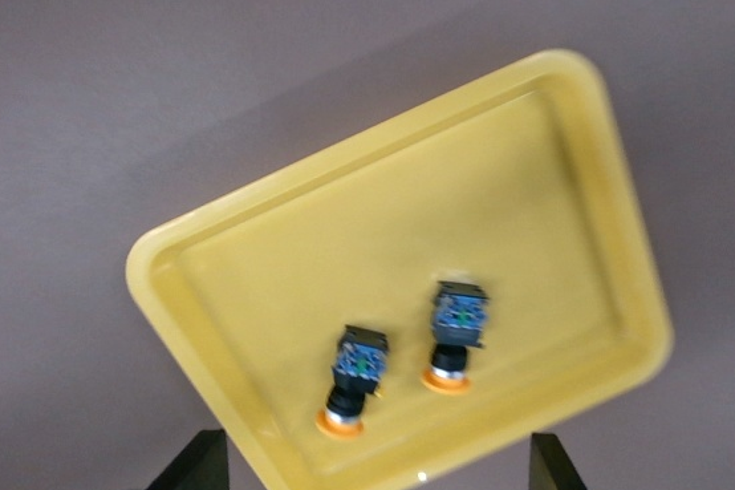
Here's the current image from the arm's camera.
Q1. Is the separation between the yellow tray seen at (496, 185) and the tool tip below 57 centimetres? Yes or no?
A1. Yes.

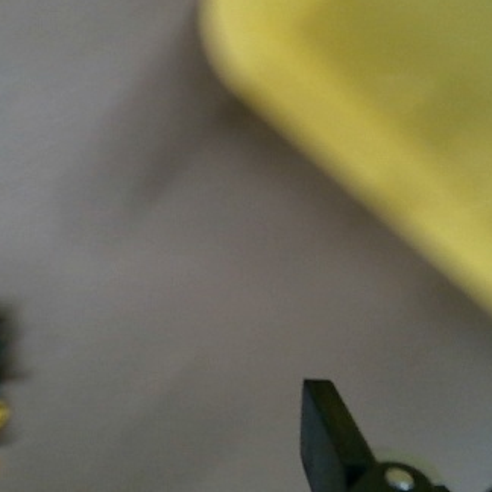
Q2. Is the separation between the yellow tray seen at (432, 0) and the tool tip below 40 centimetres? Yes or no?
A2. Yes.

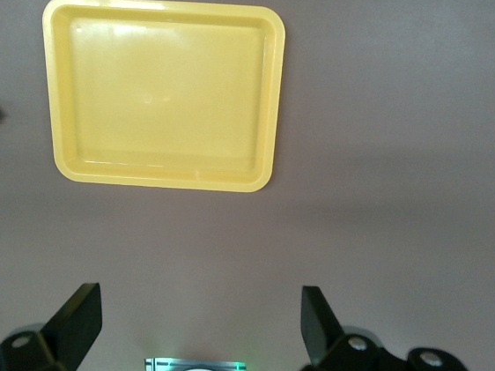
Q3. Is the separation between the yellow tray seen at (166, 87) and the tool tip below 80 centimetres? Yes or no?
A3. Yes.

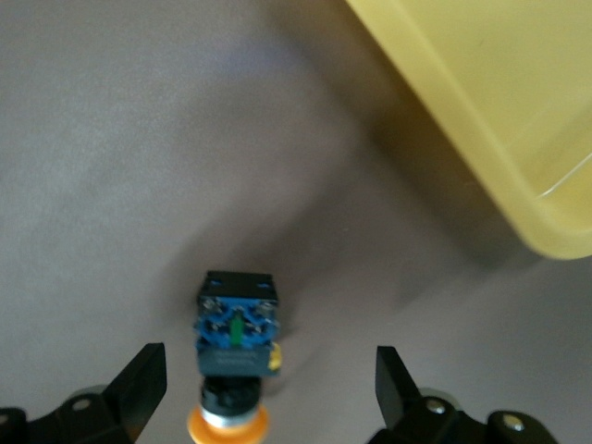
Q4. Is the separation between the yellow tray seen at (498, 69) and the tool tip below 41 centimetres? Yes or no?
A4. Yes.

